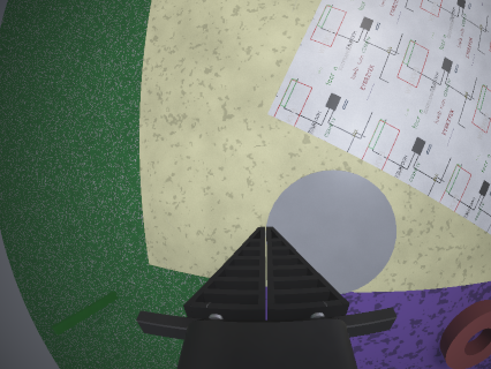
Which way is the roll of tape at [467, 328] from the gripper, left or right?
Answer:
right
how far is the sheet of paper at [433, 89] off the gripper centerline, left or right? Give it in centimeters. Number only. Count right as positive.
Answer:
+12.1
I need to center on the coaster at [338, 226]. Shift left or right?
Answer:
right
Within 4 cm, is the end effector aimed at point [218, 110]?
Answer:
no
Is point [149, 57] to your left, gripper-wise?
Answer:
yes
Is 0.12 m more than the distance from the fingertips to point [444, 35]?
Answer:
no
